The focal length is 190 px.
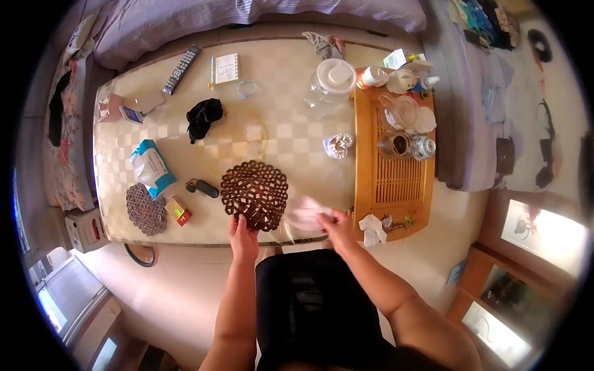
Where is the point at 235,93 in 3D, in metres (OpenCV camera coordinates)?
(-0.206, -0.259, 0.496)

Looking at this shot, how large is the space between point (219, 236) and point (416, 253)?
57.79 inches

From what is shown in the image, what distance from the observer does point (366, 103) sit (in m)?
0.50

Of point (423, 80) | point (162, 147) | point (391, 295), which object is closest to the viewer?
point (391, 295)

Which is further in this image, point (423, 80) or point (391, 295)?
point (423, 80)

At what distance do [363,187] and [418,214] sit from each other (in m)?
0.27

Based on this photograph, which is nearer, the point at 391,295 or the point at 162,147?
the point at 391,295

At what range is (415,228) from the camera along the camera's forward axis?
609mm

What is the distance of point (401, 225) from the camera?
1.933 ft

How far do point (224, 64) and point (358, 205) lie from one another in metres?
0.60

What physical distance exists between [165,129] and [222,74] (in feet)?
0.84

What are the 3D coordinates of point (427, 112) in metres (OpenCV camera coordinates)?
(0.356, -0.198, 0.439)

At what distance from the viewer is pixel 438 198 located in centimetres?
126.4

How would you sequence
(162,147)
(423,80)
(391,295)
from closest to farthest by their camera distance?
1. (391,295)
2. (423,80)
3. (162,147)

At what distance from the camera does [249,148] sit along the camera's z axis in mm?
534

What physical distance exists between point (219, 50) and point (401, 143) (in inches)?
26.04

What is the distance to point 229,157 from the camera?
1.723 feet

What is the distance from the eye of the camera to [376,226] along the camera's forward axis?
54.8cm

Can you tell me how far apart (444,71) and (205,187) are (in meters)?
1.45

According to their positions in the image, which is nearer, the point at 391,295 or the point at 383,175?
the point at 391,295

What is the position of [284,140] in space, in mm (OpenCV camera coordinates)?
(-59, -120, 553)

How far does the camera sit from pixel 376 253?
4.276 ft

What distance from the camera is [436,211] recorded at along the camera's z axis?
126.5 cm
